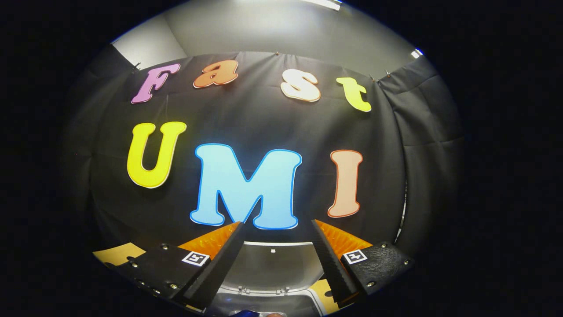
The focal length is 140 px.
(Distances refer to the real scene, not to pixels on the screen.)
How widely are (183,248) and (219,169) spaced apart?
0.344m

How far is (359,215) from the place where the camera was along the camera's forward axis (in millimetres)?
451

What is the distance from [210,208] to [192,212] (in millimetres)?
68

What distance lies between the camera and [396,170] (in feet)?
1.613

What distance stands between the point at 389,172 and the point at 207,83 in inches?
35.82

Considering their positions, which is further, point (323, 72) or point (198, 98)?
point (323, 72)

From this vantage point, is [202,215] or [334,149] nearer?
[202,215]

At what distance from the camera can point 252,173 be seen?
0.407 metres

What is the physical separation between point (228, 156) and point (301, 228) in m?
0.349

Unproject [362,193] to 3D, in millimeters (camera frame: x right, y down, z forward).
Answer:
(334, 139, 466)

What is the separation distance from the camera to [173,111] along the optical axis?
0.400m

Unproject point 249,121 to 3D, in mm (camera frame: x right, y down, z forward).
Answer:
(-91, -150, 441)

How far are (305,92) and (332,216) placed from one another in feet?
1.804

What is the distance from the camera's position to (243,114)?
44.3 cm

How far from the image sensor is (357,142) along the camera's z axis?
49.5 cm

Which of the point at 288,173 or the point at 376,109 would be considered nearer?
the point at 288,173

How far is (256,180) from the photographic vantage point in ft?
1.324

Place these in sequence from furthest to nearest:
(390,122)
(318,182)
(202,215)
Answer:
(390,122)
(318,182)
(202,215)

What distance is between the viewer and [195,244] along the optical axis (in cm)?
7.9

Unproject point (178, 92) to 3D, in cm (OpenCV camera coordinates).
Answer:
(-42.2, -33.4, 41.2)

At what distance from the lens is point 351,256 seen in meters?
0.061

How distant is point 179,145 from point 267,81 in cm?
43.8

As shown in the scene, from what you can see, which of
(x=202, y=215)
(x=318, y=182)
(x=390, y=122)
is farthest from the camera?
(x=390, y=122)
